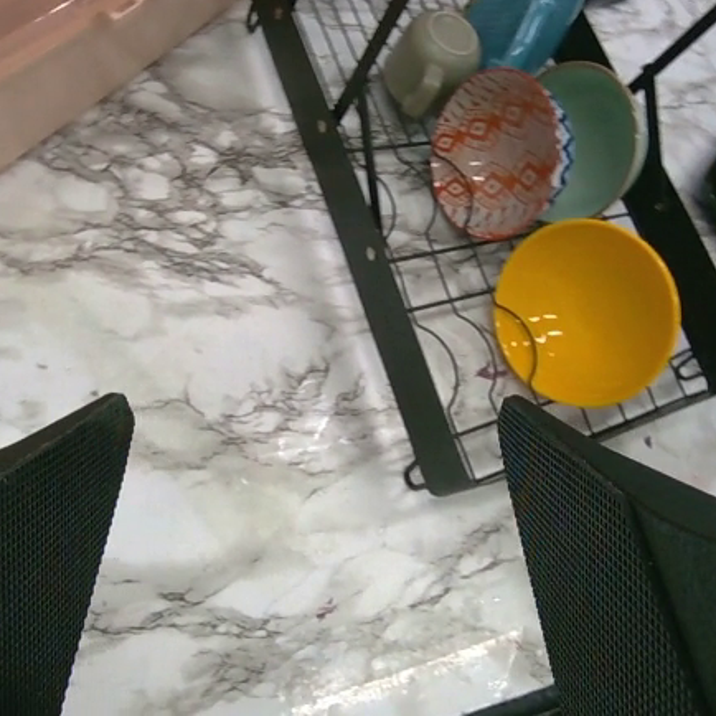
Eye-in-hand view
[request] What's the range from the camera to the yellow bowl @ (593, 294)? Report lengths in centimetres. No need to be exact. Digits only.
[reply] 43
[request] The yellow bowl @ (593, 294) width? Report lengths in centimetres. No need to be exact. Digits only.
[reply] 13
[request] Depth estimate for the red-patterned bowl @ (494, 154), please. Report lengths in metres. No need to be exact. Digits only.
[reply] 0.49
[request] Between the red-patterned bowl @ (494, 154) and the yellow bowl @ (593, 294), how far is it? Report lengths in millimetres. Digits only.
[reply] 135
